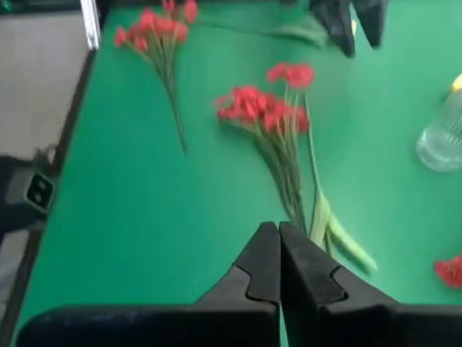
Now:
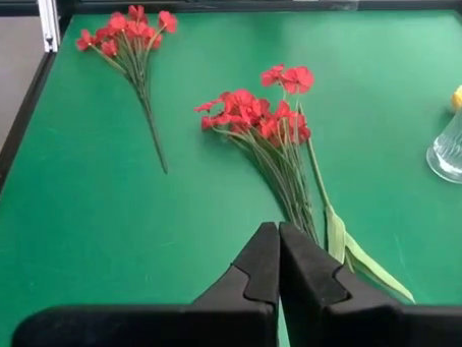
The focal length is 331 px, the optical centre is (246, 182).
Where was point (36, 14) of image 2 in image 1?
[79, 12]
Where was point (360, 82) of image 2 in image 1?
[366, 71]
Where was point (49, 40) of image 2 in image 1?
[91, 38]
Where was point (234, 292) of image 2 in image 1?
on the gripper
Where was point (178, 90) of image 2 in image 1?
[199, 82]
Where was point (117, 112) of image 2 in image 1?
[148, 104]
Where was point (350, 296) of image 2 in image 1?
on the gripper
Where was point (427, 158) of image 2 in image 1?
[417, 146]
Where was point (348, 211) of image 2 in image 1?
[336, 193]
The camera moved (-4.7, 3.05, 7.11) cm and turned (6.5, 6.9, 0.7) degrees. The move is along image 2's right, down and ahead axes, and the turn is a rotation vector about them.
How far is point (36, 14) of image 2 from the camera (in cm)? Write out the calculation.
Match in image 1: (79, 12)
Lens distortion: small
Corrected for the turn = (79, 12) rotated by (-6.5, -6.9, -0.7) degrees = (34, 49)
Parallax in y = 49 - 14 = 35 px
Pixels from centre = 49 - 182 = -133 px
Depth = (focal length × move down - pixels from centre × move ahead) / parallax = (331 × 3.05 - (-133) × 7.11) / 35 = (1009.55 - (-945.63)) / 35 = 1955.18 / 35 = 55.9 cm
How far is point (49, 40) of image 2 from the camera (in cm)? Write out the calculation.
Match in image 1: (91, 38)
Lens distortion: small
Corrected for the turn = (91, 38) rotated by (-6.5, -6.9, -0.7) degrees = (46, 75)
Parallax in y = 75 - 40 = 35 px
Pixels from centre = 75 - 182 = -107 px
Depth = (focal length × move down - pixels from centre × move ahead) / parallax = (331 × 3.05 - (-107) × 7.11) / 35 = (1009.55 - (-760.77)) / 35 = 1770.32 / 35 = 50.6 cm
